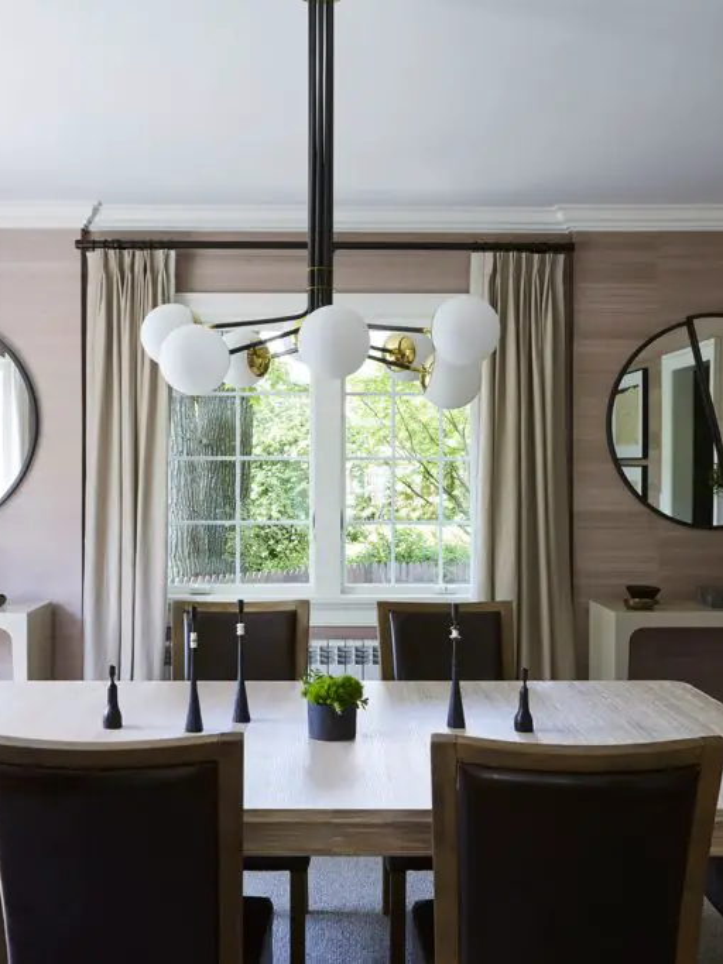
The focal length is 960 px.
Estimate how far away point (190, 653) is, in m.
2.254
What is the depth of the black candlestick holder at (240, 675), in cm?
243.2
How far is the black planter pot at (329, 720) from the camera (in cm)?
224.6
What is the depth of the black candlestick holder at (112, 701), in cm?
233.8
